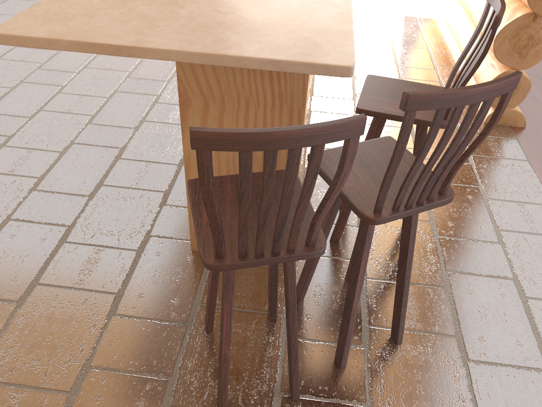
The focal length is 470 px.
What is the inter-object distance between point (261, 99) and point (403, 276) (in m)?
0.93

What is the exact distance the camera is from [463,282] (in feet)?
8.12

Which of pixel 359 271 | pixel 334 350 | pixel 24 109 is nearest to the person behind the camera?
pixel 359 271

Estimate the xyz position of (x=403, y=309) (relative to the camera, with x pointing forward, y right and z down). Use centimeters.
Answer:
(203, 57, 46)

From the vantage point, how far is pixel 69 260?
96.7 inches

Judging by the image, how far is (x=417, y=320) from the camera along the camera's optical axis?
7.44 ft

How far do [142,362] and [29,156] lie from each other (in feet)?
6.08

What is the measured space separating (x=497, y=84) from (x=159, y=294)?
68.6 inches

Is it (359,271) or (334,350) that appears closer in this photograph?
(359,271)

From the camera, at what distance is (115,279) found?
93.4 inches

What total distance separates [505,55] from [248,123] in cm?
244

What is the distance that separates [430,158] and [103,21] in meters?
1.20

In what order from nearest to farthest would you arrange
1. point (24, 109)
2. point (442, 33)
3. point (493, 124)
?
point (493, 124) < point (24, 109) < point (442, 33)

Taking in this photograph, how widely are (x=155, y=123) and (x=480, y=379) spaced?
2726mm

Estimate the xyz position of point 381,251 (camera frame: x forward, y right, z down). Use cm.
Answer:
(262, 62, 27)

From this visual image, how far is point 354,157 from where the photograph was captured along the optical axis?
1.15 m

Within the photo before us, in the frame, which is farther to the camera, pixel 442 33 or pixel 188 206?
pixel 442 33

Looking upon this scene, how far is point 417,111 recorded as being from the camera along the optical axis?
210cm

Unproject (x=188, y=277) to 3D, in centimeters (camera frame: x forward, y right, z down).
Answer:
(240, -42, 38)

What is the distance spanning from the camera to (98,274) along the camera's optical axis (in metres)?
2.39

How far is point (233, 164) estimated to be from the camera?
2.16 m

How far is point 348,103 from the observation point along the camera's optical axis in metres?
3.97
